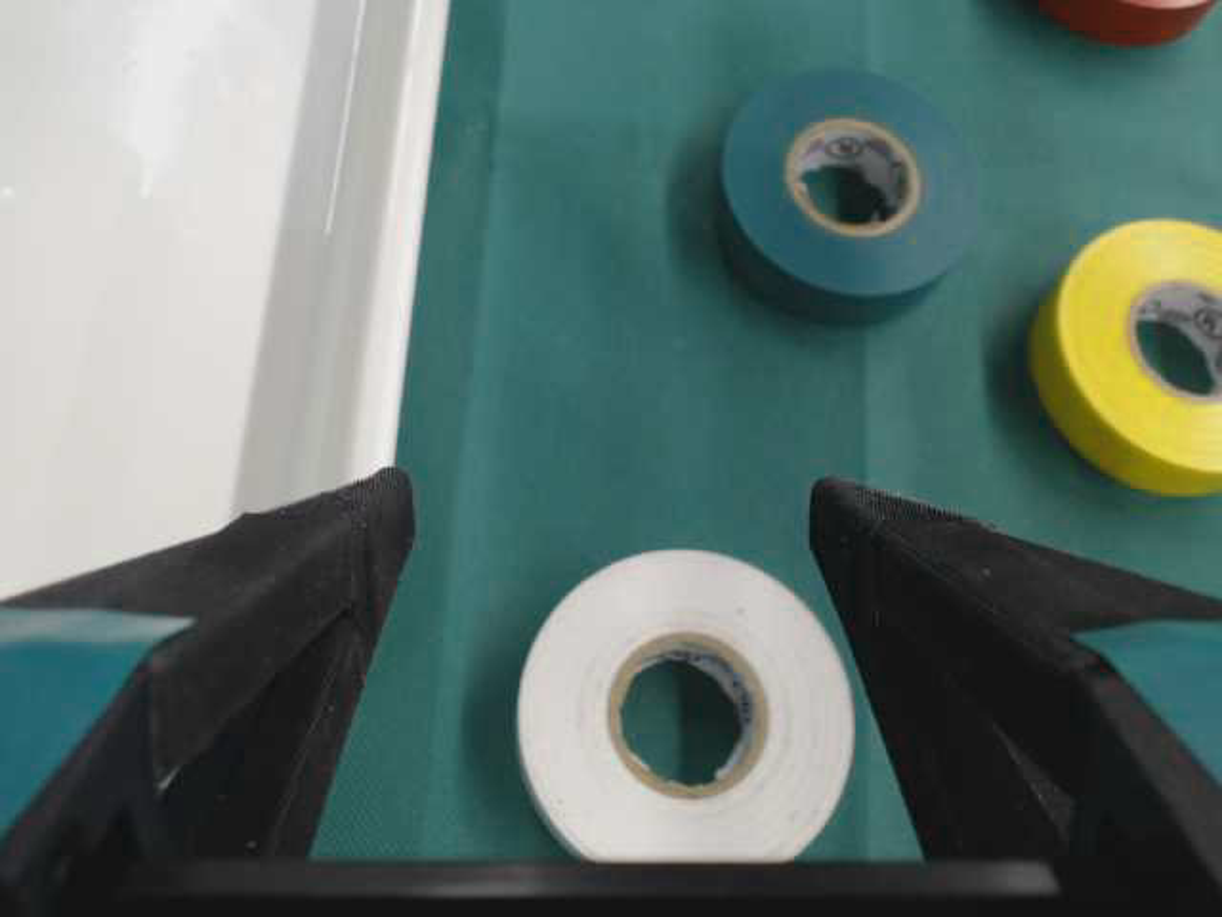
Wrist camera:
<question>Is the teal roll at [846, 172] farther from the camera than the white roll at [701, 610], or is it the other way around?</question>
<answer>It's the teal roll.</answer>
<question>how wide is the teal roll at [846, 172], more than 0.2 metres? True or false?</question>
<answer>False.</answer>
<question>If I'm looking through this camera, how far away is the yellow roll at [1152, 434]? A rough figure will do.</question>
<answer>About 0.31 metres from the camera.</answer>
